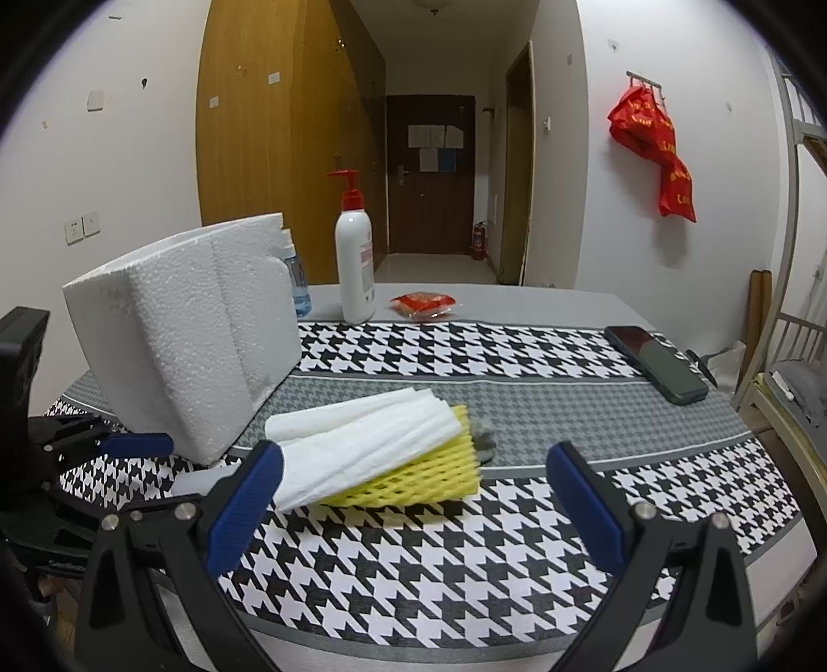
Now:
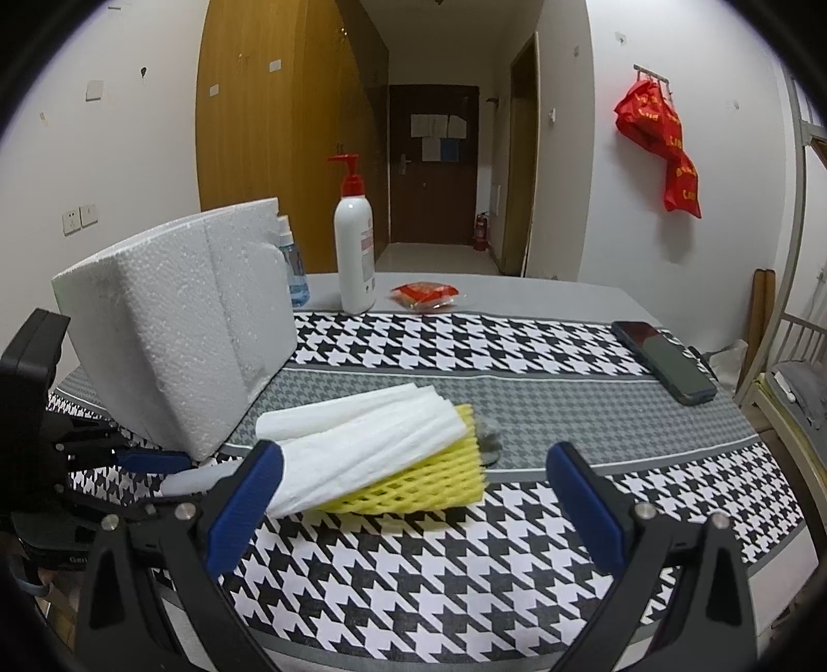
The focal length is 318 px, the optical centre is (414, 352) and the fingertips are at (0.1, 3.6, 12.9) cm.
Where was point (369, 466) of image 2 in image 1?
[372, 461]
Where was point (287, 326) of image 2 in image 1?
[291, 336]
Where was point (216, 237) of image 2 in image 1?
[222, 251]
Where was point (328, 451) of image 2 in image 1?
[332, 449]
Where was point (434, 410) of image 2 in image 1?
[432, 411]
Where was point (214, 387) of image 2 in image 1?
[220, 395]
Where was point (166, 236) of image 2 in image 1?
[175, 250]
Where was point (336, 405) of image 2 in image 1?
[339, 407]
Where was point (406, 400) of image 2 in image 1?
[405, 402]
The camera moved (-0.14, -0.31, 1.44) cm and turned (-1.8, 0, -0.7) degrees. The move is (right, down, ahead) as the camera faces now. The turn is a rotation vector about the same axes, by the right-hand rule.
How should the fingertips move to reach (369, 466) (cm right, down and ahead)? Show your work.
Match in image 1: (372, 461)
Lens distortion: small
With the camera's turn undone = (372, 461) rotated by (1.8, 0, 0.7) degrees = (371, 449)
Parallax in y = 449 - 466 = -17 px
Pixels from centre = 449 - 352 = 97 px
Depth = (focal length * move down - pixels from centre * move ahead) / parallax = (318 * (-0.31) - 97 * 1.44) / (-17) = (-98.58 - 139.68) / (-17) = -238.26 / (-17) = 14.0 cm
Right of the camera ~ -2.1 cm
Down from the camera ~ 5.4 cm
Offset = (right, down, depth) - fingertips = (-2.1, 5.4, 14.0) - (0.1, 3.6, 12.9) = (-2.2, 1.8, 1.1) cm
Between the fingers? no
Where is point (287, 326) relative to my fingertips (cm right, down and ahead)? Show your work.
Match in image 1: (291, 336)
Lens distortion: small
With the camera's turn undone = (291, 336) rotated by (1.8, 0, 0.7) degrees = (291, 324)
Parallax in x = 291 - 287 = 4 px, too small to triangulate
Depth ~ 28.1 cm
Right of the camera ~ -12.0 cm
Down from the camera ~ -2.4 cm
Offset = (right, down, depth) - fingertips = (-12.0, -2.4, 28.1) - (0.1, 3.6, 12.9) = (-12.1, -6.0, 15.2) cm
Between the fingers? no
